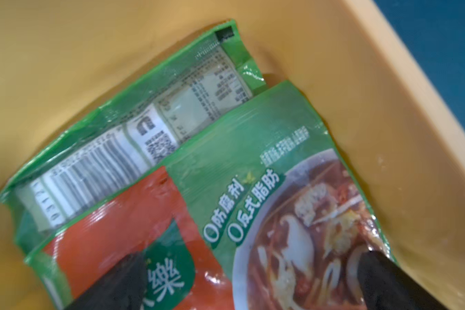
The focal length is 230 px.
Fingertips to the yellow tub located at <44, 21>: how far?
(A) 4.3 inches
(B) 2.9 inches
A
Fingertips to the packet located at <100, 156>, what's the distance?
(A) 2.9 inches
(B) 1.4 inches
(C) 0.6 inches
A
